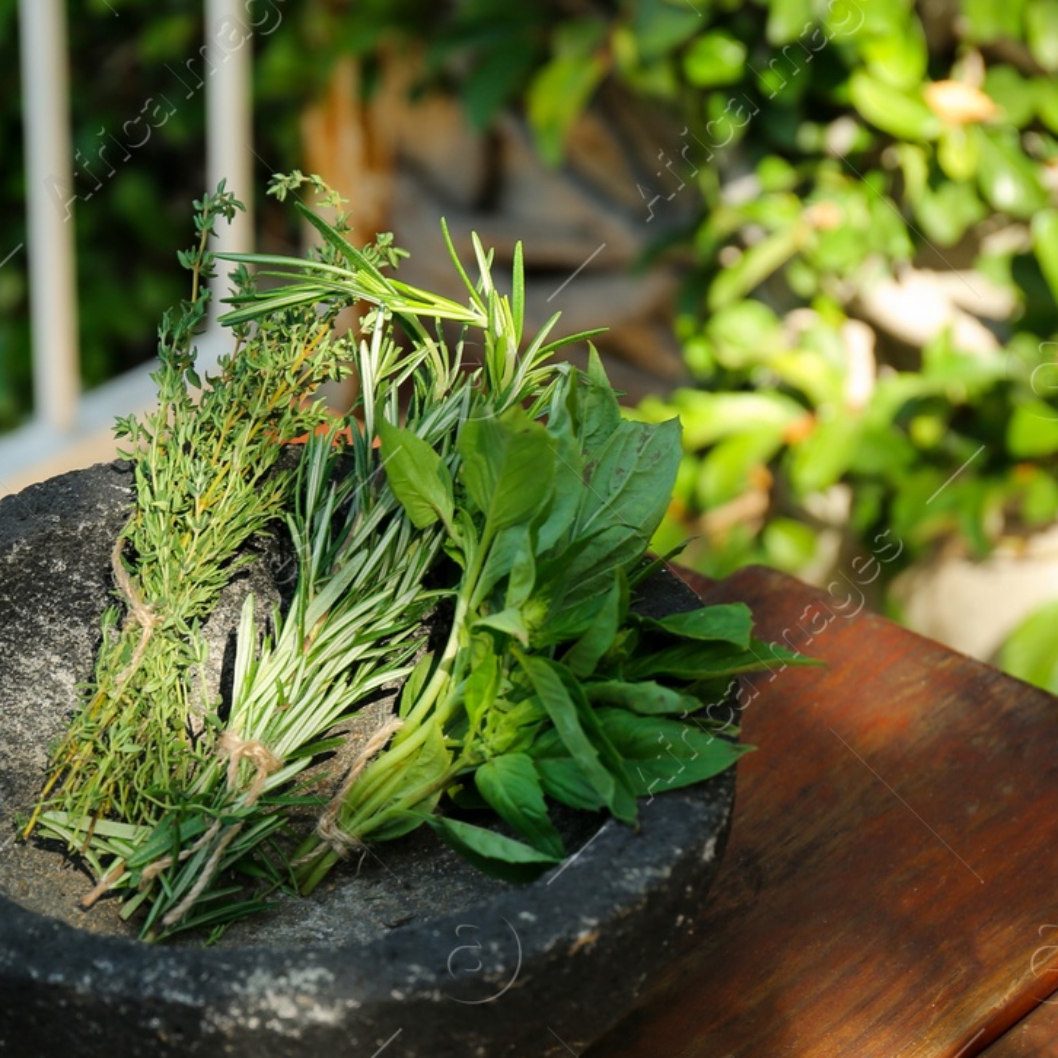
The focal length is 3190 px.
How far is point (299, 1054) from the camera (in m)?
0.637
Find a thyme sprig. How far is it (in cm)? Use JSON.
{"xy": [184, 542], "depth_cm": 73.9}
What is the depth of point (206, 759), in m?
0.739
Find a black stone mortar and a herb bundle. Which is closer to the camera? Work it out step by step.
Black stone mortar: pixel (184, 1025), depth ≈ 63.5 cm
Herb bundle: pixel (398, 609), depth ≈ 73.5 cm
Depths: 63.5 < 73.5
Closer: black stone mortar
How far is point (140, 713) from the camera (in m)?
0.743
